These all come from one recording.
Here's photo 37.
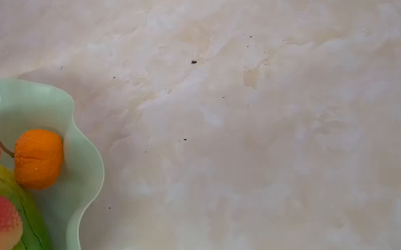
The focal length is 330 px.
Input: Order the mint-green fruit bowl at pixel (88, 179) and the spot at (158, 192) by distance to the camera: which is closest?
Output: The mint-green fruit bowl at pixel (88, 179)
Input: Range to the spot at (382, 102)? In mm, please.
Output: 305 mm
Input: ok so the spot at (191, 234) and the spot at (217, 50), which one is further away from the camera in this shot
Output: The spot at (217, 50)
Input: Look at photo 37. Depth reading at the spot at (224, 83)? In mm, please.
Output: 329 mm
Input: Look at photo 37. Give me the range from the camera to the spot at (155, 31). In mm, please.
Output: 369 mm
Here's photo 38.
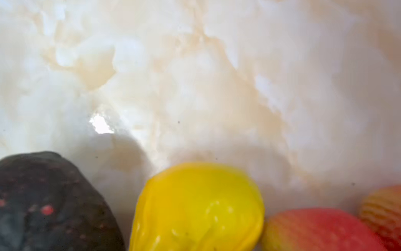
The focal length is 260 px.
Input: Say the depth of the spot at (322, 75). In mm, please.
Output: 106 mm
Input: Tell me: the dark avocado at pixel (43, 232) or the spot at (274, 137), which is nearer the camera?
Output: The dark avocado at pixel (43, 232)
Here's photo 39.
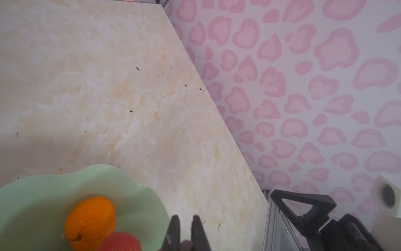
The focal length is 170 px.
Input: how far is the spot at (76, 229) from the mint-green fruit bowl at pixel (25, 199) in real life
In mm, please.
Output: 54 mm
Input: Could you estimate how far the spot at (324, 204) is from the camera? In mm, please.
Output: 255 mm
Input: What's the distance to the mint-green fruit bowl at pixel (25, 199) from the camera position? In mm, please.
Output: 134 mm
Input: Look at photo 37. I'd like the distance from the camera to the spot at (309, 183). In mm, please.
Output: 282 mm
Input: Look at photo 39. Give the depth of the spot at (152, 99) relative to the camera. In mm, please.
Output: 356 mm
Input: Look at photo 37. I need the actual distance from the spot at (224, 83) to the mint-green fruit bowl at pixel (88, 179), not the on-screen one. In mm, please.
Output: 155 mm
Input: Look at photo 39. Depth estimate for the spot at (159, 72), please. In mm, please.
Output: 398 mm
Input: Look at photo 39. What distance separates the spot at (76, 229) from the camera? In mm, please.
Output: 161 mm
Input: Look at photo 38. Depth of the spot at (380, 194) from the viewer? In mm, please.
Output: 93 mm
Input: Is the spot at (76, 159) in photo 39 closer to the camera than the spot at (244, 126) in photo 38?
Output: No
